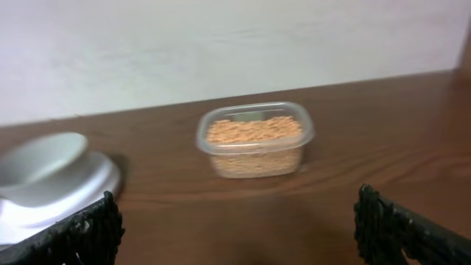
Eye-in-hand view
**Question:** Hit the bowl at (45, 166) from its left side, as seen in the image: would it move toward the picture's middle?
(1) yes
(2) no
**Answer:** 1

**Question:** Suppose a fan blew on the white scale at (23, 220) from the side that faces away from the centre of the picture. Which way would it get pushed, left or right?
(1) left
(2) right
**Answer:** 2

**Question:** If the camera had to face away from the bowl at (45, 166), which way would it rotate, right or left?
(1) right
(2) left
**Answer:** 1

